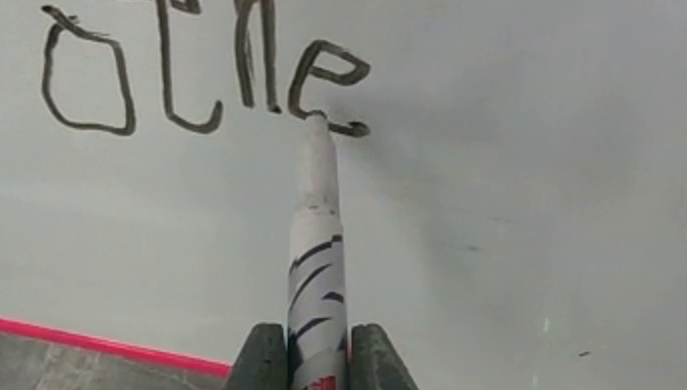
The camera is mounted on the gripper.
The spot at [578, 339] sits 21.8 cm from the camera.
As the crow flies, the spot at [314, 329] to the spot at [674, 183] is 9.0 cm.
Measured from the camera, the spot at [22, 59] is 19.1 cm away.
